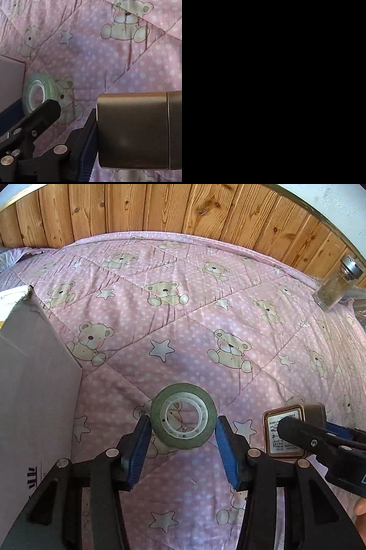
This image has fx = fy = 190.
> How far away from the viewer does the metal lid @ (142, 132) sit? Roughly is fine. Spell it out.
ninety-nine millimetres
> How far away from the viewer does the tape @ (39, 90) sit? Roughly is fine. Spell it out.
one hundred eighty-three millimetres
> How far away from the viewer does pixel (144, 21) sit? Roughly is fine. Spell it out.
one hundred eighty millimetres
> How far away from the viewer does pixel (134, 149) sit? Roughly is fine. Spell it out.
one hundred millimetres
